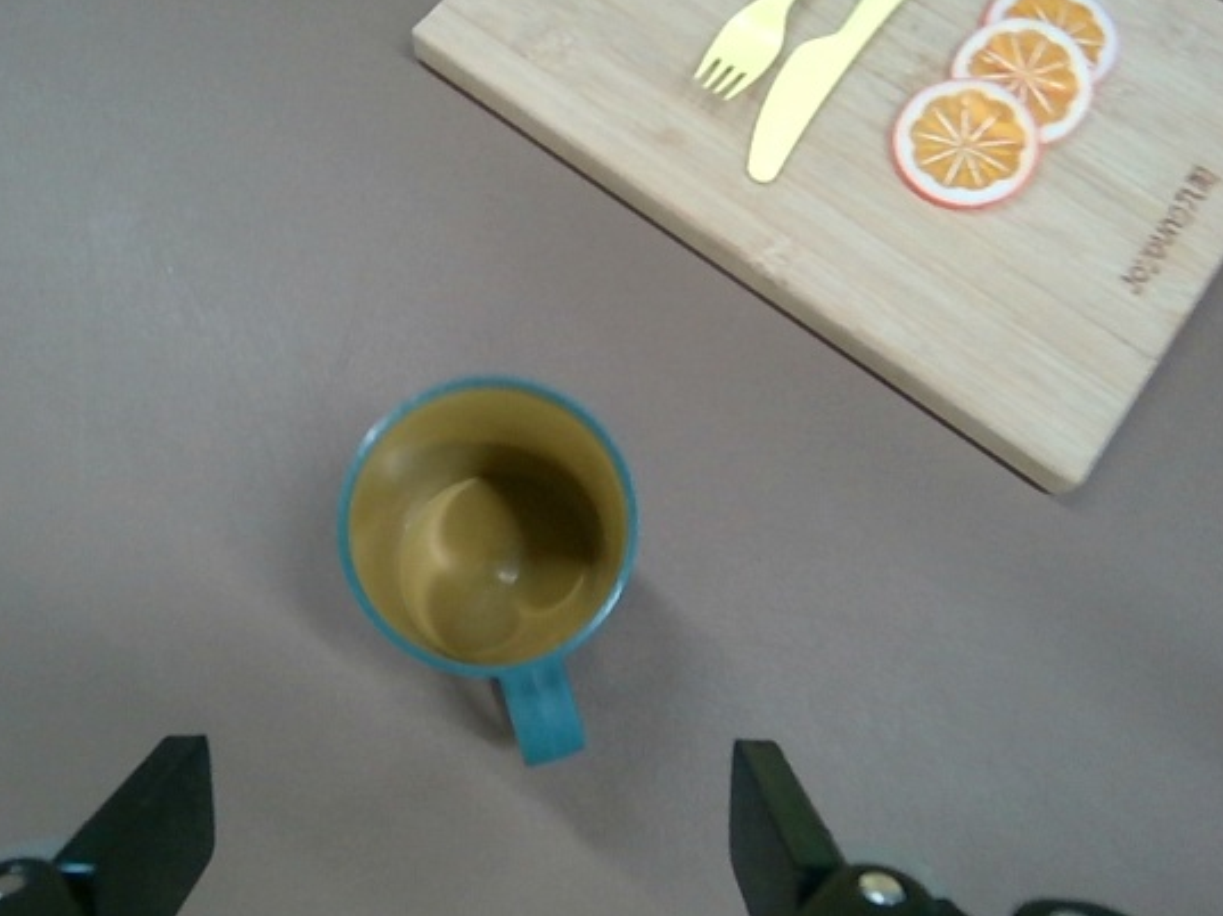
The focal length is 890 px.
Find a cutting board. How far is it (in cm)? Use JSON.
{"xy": [1023, 315], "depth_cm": 34.7}
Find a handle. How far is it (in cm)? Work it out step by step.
Position in the image: (536, 691)
Opposite edges: (528, 666), (558, 757)
Apparent size = √((558 - 528)² + (757 - 666)²) = 96 px
Real size ≈ 2.6 cm
Depth = focal length × real size / apparent size = 890 × 2.6 / 96 = 24.1 cm
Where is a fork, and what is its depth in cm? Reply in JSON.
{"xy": [743, 48], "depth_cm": 37.4}
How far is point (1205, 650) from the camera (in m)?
0.325
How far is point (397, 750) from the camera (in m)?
0.315
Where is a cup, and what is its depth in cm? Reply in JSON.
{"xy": [486, 527], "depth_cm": 33.4}
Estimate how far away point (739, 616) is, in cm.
32.9
